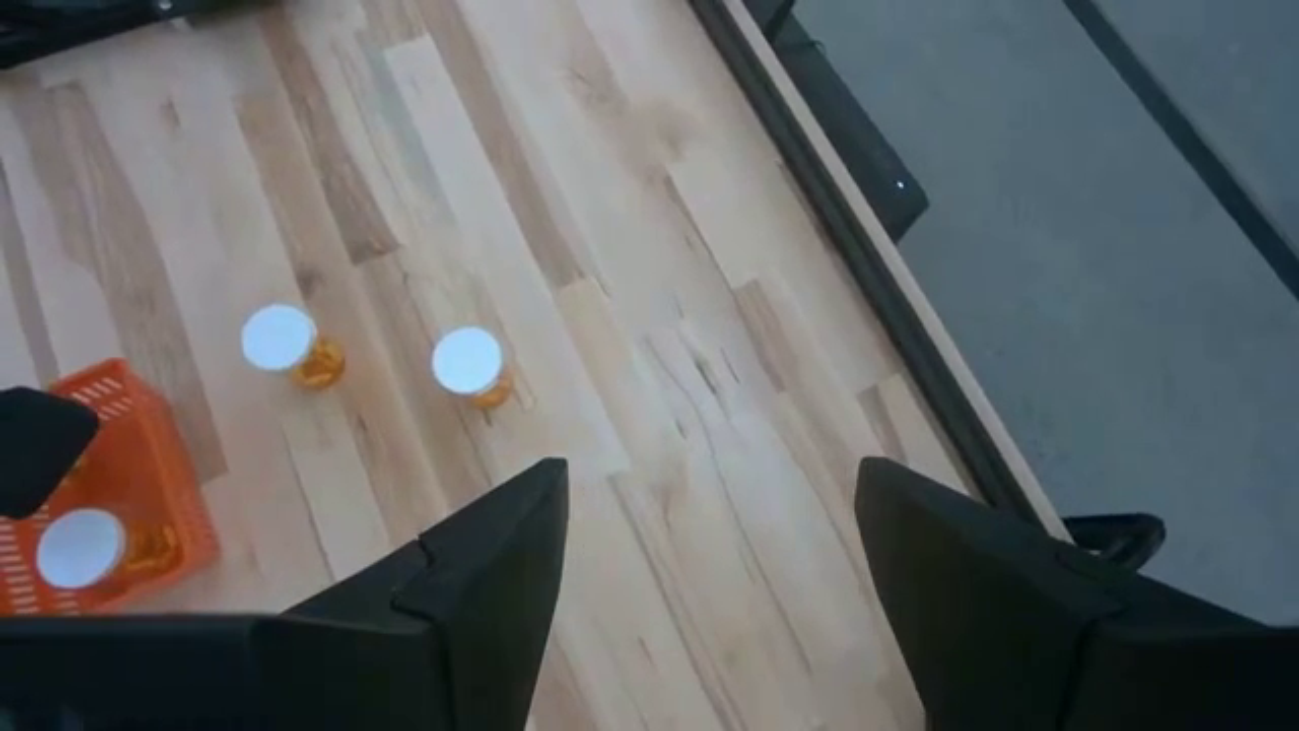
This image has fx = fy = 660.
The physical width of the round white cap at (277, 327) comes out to 2 inches.
